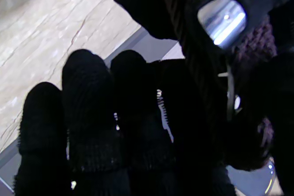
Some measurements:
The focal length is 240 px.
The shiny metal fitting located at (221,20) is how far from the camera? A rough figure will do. Roughly 0.08 m from the viewpoint.
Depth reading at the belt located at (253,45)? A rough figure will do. Its depth is about 0.09 m.
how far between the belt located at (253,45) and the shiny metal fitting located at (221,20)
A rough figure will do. Approximately 0.02 m.
